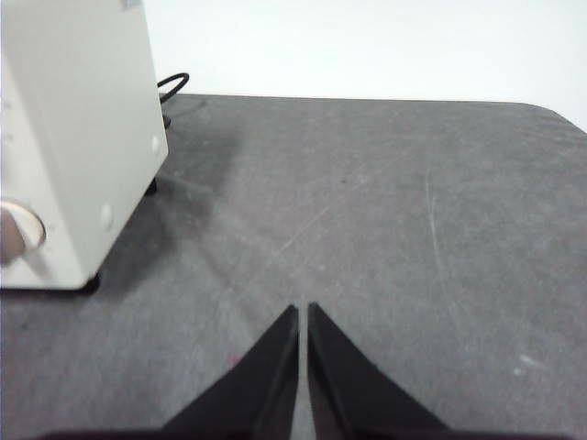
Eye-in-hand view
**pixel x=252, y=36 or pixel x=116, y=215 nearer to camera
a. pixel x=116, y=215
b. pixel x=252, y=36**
a

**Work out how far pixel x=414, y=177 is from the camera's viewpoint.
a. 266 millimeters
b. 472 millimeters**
b

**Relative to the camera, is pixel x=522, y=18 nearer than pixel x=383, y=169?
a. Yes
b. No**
b

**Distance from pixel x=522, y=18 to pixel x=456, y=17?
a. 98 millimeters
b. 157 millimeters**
a

